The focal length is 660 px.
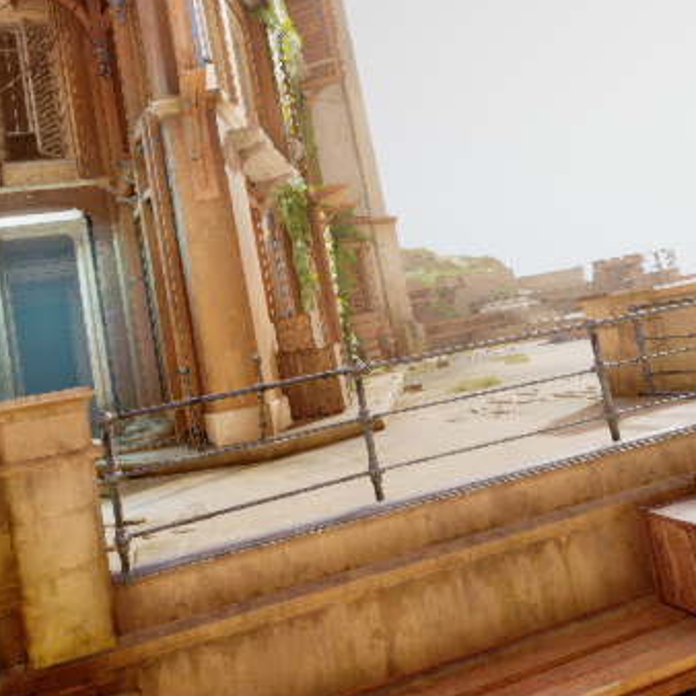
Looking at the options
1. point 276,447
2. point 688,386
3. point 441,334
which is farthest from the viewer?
point 441,334

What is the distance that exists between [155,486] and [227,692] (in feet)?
10.7

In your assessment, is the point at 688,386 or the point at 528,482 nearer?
the point at 528,482

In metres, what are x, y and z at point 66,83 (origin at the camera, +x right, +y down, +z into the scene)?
(-5.11, -4.81, 10.93)

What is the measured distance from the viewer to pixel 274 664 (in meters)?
4.24

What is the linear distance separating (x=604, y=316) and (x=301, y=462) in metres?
3.85

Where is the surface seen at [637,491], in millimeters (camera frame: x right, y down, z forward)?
(2103, 1020, 5432)

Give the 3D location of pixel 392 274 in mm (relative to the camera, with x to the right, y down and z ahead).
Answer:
(1256, -2362, 20641)

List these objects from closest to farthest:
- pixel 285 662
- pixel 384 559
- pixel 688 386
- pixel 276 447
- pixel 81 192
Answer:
pixel 285 662, pixel 384 559, pixel 276 447, pixel 688 386, pixel 81 192

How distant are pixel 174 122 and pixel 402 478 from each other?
5491 millimetres

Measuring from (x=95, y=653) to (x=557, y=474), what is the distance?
3379 mm

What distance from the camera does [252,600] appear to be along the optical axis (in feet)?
14.0

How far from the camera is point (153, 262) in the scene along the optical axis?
885 cm

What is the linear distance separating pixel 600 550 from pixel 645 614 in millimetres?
460

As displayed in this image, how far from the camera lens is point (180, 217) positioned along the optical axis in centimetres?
829

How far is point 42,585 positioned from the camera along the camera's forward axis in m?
3.73

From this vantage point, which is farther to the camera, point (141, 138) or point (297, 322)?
point (297, 322)

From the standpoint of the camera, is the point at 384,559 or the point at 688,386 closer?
the point at 384,559

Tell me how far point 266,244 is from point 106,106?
374cm

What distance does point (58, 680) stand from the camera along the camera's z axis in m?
3.73

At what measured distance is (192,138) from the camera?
8.23 metres

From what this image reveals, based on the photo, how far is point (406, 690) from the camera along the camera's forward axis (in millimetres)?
4451

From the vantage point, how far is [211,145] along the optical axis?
828 cm
